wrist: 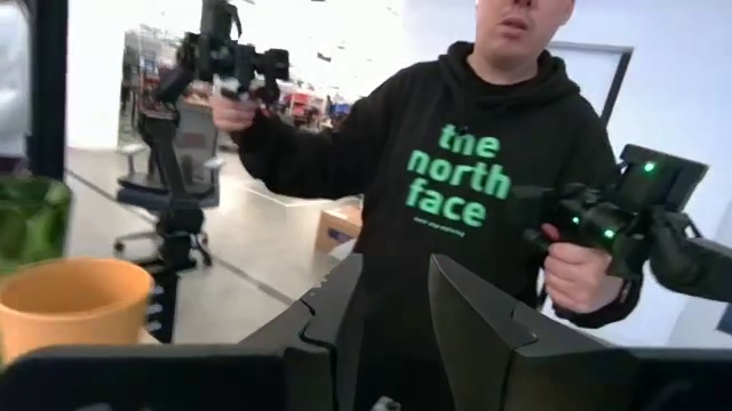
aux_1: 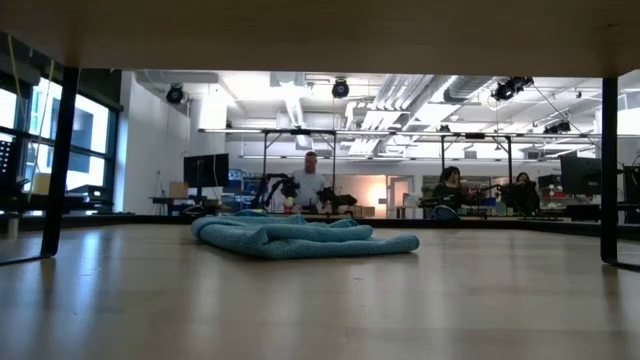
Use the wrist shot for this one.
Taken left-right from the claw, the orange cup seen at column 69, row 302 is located 234 mm left.
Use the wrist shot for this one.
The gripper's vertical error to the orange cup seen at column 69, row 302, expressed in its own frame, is 103 mm down.
